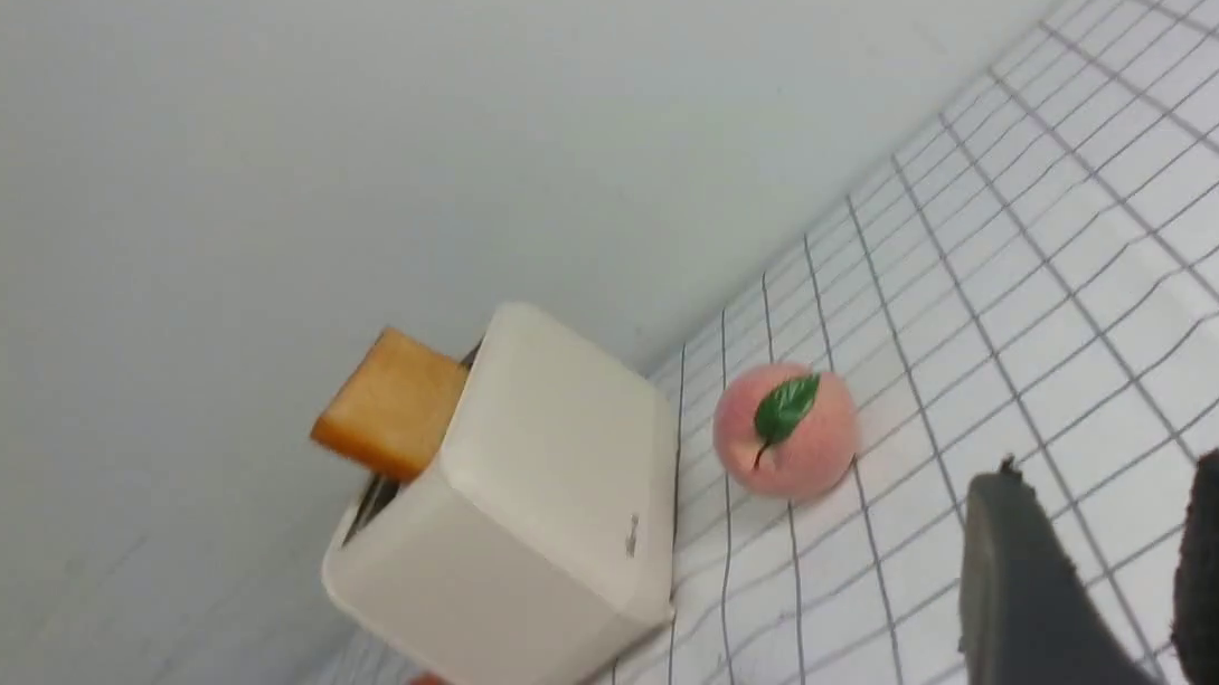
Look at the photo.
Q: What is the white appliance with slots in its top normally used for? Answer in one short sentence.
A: It is normally used for toasting bread.
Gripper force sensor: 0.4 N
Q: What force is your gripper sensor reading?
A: Your gripper sensor reads 0.4 N.
Q: the peach at [786, 431], width
Use a full sentence.
A: Edge to edge, the peach at [786, 431] spans 7.3 centimetres.
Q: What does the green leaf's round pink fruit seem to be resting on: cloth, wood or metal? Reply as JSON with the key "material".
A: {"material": "cloth"}
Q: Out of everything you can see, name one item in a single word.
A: Peach
